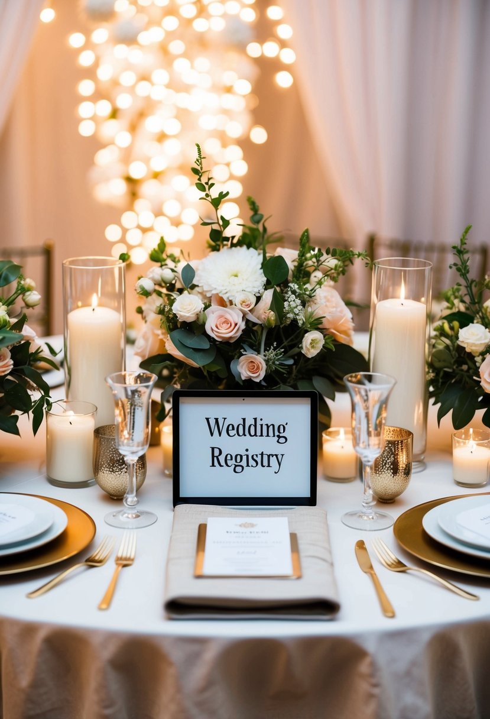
Input: distance from camera to the champagne flute at pixel (x=367, y=439), in metres? Reply in plain English.
Output: From where the picture was taken, the champagne flute at pixel (x=367, y=439) is about 1.4 m away.
Input: Need depth of the wine glass at pixel (x=132, y=438) from the camera. I need it in metres. Reply in plain English.
Output: In this image, the depth of the wine glass at pixel (x=132, y=438) is roughly 1.4 m.
Input: Pick the nearer of the glass cylinder vase at pixel (x=402, y=340) and the gold fork at pixel (x=400, y=566). Reply in plain English.
Output: When the glass cylinder vase at pixel (x=402, y=340) and the gold fork at pixel (x=400, y=566) are compared by distance to the camera, the closer is the gold fork.
Input: The champagne flute at pixel (x=367, y=439) is how far from the folded linen napkin at pixel (x=250, y=589), in metres? Reply in plain English.
Output: The 3D distance between the folded linen napkin at pixel (x=250, y=589) and the champagne flute at pixel (x=367, y=439) comes to 0.2 m.
Input: Given 2.8 m, is pixel (x=40, y=569) nearer the camera than that? (yes/no)
Output: Yes
Input: Measure how far the wine glass at pixel (x=132, y=438) and the glass cylinder vase at pixel (x=402, y=340) are from each other. I need it in metres. Reply in plain English.
Output: Straight-line distance, the wine glass at pixel (x=132, y=438) to the glass cylinder vase at pixel (x=402, y=340): 0.4 m.
Input: What's the depth of the folded linen napkin in this frame, in metres? Reply in plain English.
Output: The distance from the camera to the folded linen napkin is 1.2 m.
Input: Of pixel (x=180, y=316) and pixel (x=124, y=571), which sits deeper in the scene? Reply in plain English.
Output: Measured from the camera, the farther of pixel (x=180, y=316) and pixel (x=124, y=571) is pixel (x=180, y=316).
